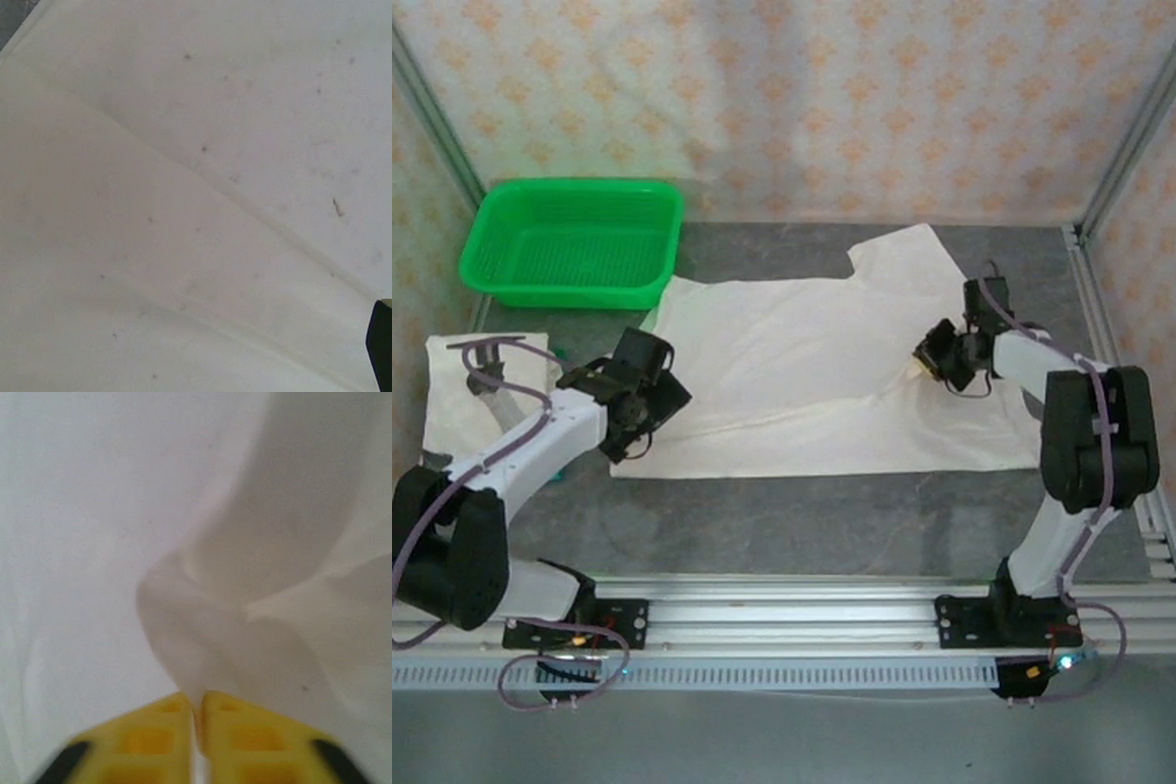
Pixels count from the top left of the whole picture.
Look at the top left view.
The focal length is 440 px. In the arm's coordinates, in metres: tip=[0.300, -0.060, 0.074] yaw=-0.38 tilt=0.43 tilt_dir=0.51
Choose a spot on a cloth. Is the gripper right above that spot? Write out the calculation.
Cloth: pixel (240, 61)
Spot straight below the gripper: (102, 240)
Offset right in the picture ≈ 0.052 m
Offset up in the picture ≈ 0.063 m
Picture right, in the arm's axes = (cos(yaw), sin(yaw)) = (cos(-0.38), sin(-0.38)) = (0.929, -0.371)
Picture up, in the arm's axes = (-sin(yaw), cos(yaw)) = (0.371, 0.929)
Move = offset right × picture right + offset up × picture up = 0.052 × (0.929, -0.371) + 0.063 × (0.371, 0.929) = (0.072, 0.039) m
Goal = tip + move = (0.300, -0.060) + (0.072, 0.039) = (0.372, -0.021) m
Distance to move = √(0.072² + 0.039²) = 0.082 m
Lined up (within 0.02 m)? 0.082 ≥ 0.02, so no
